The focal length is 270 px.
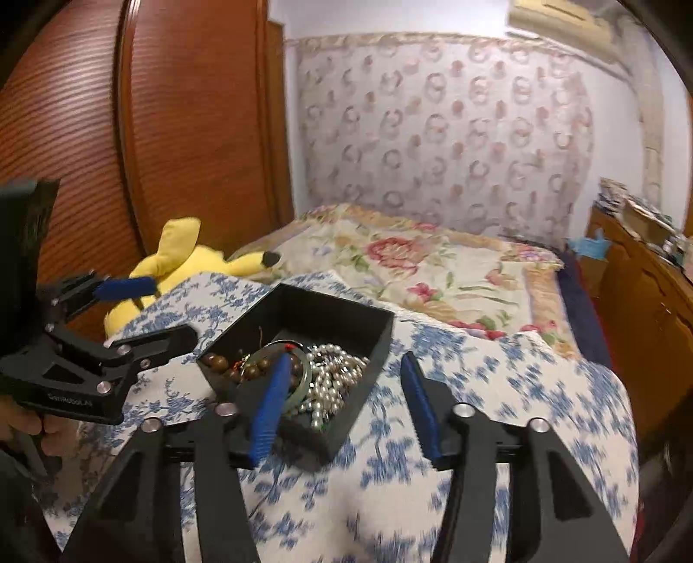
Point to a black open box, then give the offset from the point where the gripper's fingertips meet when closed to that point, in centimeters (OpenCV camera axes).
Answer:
[380, 342], offset (2.7, 0.4, 7.8)

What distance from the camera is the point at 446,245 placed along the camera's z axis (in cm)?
113.0

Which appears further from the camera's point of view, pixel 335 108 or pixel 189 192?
pixel 335 108

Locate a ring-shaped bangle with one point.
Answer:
[306,373]

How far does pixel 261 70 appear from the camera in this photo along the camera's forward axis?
88.4 cm

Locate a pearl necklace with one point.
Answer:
[334, 381]

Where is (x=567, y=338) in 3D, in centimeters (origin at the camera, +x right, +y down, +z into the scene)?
(67.8, 14.0, 59.8)

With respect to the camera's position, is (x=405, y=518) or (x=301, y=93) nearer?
(x=405, y=518)

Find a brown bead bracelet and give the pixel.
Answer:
(217,362)

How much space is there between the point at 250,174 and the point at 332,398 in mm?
1175

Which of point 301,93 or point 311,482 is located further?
point 301,93

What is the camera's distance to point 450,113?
1.46 m

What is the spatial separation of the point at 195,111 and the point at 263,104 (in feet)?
1.32

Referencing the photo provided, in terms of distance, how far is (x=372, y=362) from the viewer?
0.654ft

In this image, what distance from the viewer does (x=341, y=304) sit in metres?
0.26

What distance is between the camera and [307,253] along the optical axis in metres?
1.03

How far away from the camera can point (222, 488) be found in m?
0.04

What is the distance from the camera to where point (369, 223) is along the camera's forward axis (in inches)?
52.14

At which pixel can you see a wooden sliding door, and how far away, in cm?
[173, 130], 65.9 cm

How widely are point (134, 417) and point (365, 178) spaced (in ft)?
6.92

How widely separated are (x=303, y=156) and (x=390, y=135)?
777 mm

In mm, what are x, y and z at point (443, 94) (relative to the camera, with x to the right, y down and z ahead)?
(691, -1387, 1399)

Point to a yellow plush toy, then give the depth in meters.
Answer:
(186, 260), 0.614 meters
